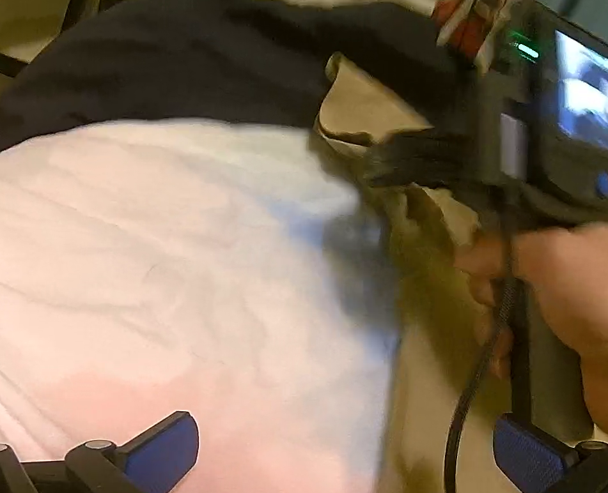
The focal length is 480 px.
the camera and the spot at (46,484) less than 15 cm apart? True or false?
True.
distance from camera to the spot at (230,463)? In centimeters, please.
17.4 cm.
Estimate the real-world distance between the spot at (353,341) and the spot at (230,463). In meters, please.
0.105 m.
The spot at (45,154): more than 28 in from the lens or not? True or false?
False.
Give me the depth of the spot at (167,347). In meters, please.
0.213 m.
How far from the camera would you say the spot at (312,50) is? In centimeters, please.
42.3 cm.
